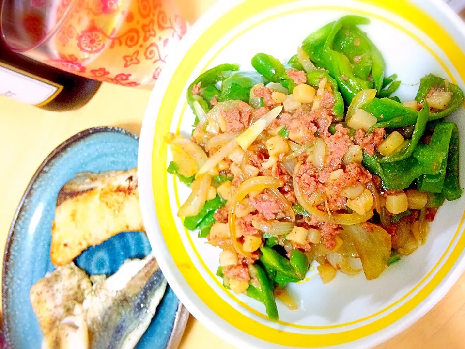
The actual distance between the green bell pepper slice near <343, 62> and the diced potato cube near <362, 120> is close to 3.5 cm.
The actual distance between the corned beef hash near <313, 163> and the grilled fish fillet near <93, 212> is close to 17.7 cm.
The actual distance between the spot at pixel <347, 223> and the sliced onion ring near <326, 214> is close to 1.2 cm.
The actual distance between the spot at pixel <386, 48> and the spot at pixel <94, 253> is close to 23.6 cm.
The estimated depth of the green bell pepper slice near <343, 62> from the camera is 29.4 cm.
Comparing the grilled fish fillet near <93, 212> and the corned beef hash, the more distant object is the grilled fish fillet.
In camera coordinates, the sliced onion ring near <326, 214> has a depth of 28.4 cm.
